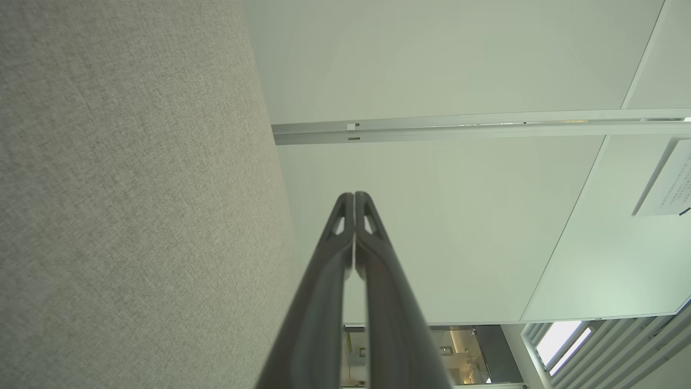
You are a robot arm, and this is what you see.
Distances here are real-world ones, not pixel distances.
d(pixel (310, 199), pixel (626, 212)) = 1097 mm.
est. distance pixel (461, 119) to pixel (89, 305) = 788 mm.
pixel (147, 312) camera depth = 170 mm.
depth at pixel (461, 119) = 723 mm.
pixel (626, 212) distance from viewpoint = 864 mm.
